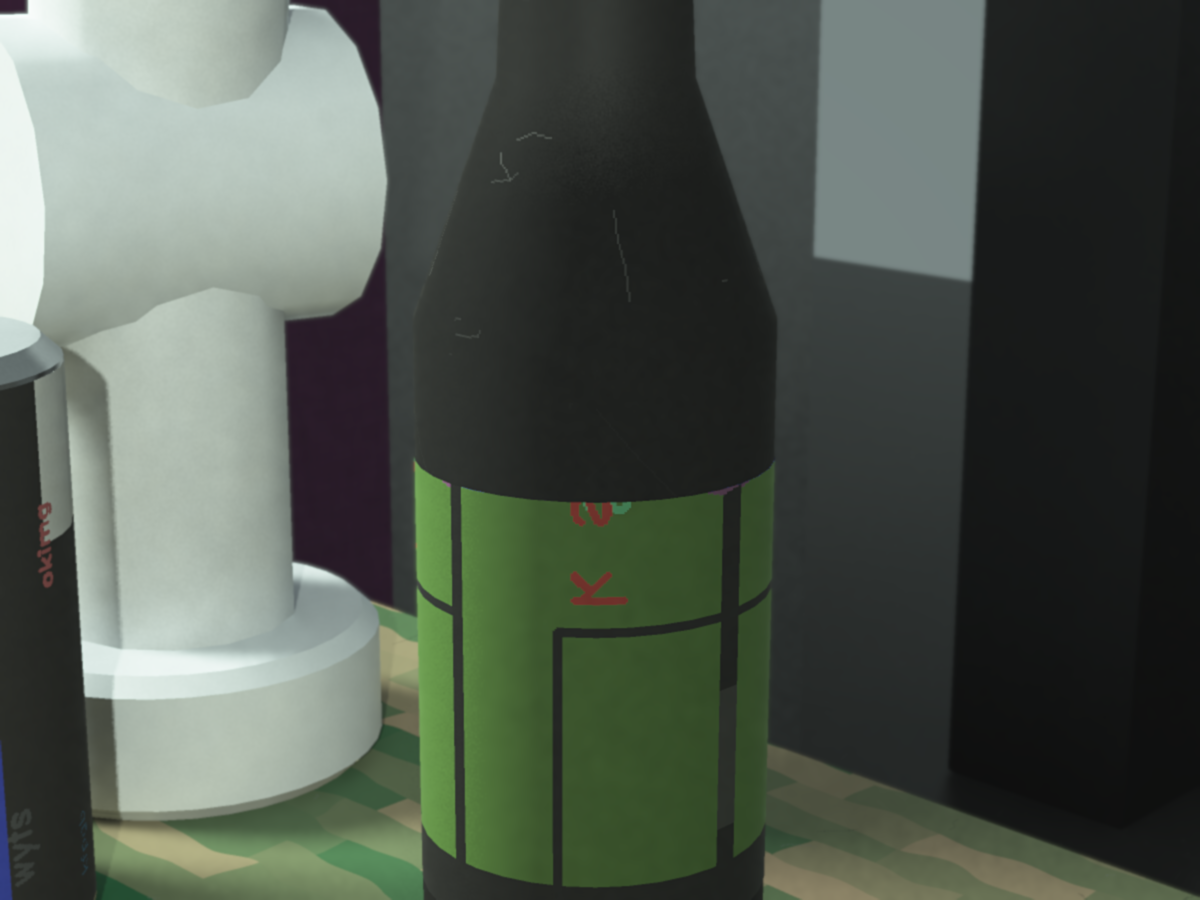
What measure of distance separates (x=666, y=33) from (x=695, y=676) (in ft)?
0.331

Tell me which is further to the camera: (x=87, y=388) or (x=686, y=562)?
(x=87, y=388)

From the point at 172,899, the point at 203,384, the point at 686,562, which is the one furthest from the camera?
the point at 203,384

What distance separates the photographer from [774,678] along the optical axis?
6.737 feet

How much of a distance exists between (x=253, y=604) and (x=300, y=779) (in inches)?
1.66

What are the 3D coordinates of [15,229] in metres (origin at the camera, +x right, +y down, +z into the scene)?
(-0.125, -0.047, 0.465)

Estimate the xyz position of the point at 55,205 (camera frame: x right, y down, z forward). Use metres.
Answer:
(-0.113, -0.051, 0.449)

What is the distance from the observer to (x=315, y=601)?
1.750 feet

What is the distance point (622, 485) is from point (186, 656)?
19.5 cm

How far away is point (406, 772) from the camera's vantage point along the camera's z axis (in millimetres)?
520

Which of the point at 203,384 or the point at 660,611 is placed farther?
the point at 203,384

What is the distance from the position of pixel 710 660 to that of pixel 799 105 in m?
1.622

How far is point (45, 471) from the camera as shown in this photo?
40.9cm

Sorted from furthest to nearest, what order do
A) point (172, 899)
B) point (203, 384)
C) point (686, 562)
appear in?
1. point (203, 384)
2. point (172, 899)
3. point (686, 562)

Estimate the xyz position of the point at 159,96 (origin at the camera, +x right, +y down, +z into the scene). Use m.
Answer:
(-0.094, -0.076, 0.464)

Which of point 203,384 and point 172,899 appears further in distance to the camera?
point 203,384

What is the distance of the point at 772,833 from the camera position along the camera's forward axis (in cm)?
48.7

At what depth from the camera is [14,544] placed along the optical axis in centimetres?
40.3

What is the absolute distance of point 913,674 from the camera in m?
2.856

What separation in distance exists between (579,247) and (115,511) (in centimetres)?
20.0

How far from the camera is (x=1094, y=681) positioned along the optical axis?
237.9 centimetres

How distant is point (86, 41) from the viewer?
461 millimetres

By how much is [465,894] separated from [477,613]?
50mm
